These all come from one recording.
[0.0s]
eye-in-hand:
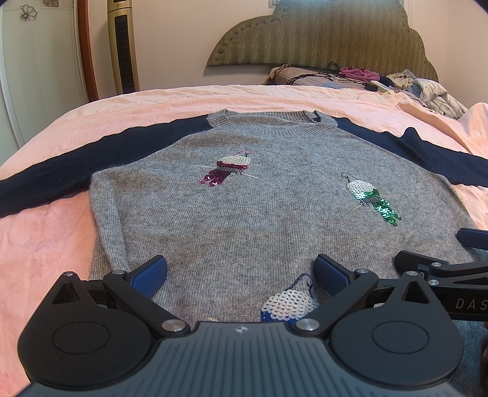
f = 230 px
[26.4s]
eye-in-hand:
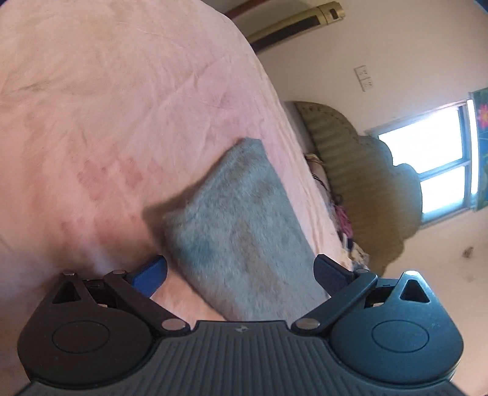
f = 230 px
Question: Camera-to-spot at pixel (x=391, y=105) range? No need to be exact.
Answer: 1284 millimetres.

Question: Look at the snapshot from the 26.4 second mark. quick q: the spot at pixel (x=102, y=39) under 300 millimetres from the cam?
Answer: Yep.

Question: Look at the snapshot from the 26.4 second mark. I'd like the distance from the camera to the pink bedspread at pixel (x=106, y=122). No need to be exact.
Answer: 133 millimetres.

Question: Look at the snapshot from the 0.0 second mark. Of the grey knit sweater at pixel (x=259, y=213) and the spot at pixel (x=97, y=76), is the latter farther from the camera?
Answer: Yep.

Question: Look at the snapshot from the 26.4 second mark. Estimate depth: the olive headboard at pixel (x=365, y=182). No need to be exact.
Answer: 1621 millimetres.

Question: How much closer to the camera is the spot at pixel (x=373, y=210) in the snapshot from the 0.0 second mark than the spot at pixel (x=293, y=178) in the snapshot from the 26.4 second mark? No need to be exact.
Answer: 372 millimetres.

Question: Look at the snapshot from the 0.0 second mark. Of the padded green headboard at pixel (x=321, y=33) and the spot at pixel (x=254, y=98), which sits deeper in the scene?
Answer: The padded green headboard at pixel (x=321, y=33).

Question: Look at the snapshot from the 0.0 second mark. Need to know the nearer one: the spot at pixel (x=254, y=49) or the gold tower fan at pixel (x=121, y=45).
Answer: The gold tower fan at pixel (x=121, y=45).

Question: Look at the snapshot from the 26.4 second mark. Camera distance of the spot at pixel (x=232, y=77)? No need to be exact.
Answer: 381 millimetres.

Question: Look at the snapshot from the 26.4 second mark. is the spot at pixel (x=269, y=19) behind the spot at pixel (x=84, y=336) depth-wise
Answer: Yep.

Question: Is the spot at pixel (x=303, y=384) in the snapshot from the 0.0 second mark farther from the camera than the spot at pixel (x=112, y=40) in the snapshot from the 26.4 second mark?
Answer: Nope.

